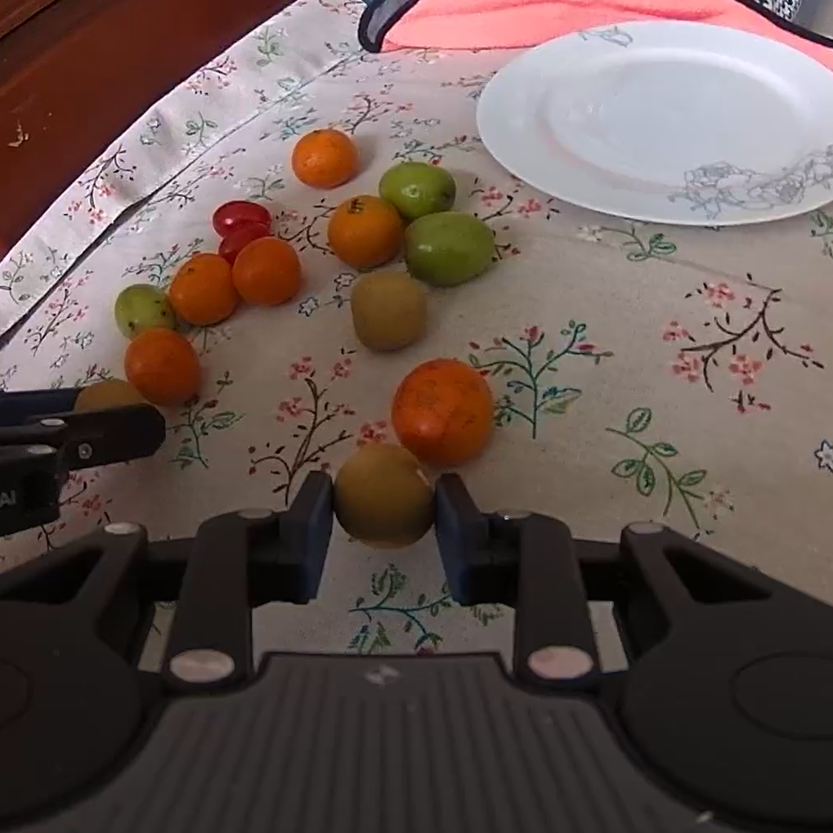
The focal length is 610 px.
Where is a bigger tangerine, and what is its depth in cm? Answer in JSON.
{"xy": [445, 400], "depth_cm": 17.5}
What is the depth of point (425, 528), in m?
0.136
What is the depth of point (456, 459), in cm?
17.9
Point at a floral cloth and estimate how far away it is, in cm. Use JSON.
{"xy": [817, 393], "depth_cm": 15.9}
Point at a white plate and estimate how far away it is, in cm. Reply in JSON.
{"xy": [681, 123], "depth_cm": 25.9}
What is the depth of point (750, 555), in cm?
13.9
